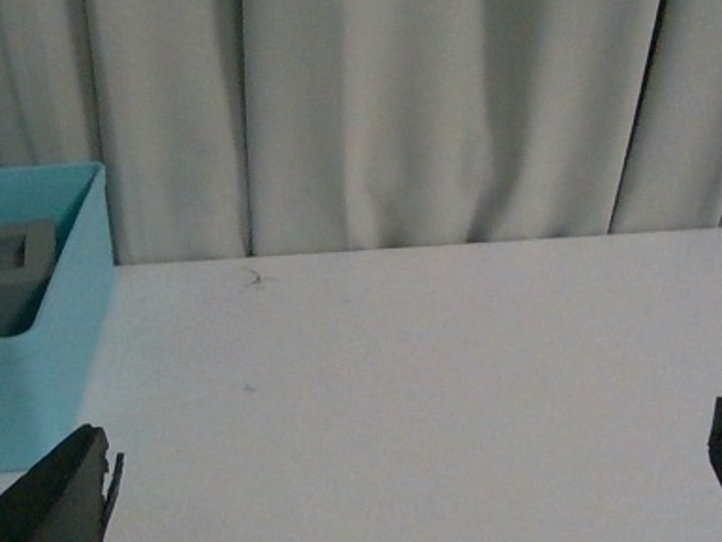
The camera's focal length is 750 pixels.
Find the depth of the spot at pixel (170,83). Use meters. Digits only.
0.560
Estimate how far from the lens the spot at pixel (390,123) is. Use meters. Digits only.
0.612
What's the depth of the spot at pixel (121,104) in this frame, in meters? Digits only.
0.552
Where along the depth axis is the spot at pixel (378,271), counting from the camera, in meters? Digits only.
0.639
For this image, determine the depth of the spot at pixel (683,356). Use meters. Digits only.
0.545
